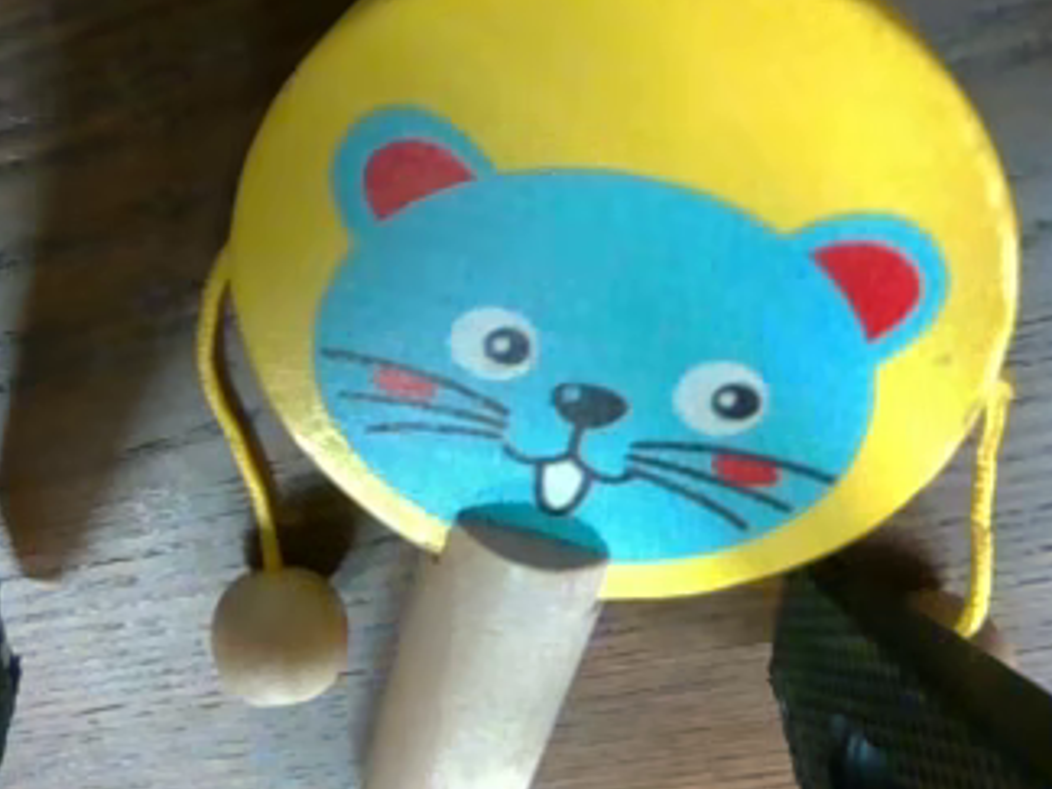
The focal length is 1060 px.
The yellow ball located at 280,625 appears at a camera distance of 93 millimetres.
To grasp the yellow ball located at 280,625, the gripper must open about 12 millimetres.
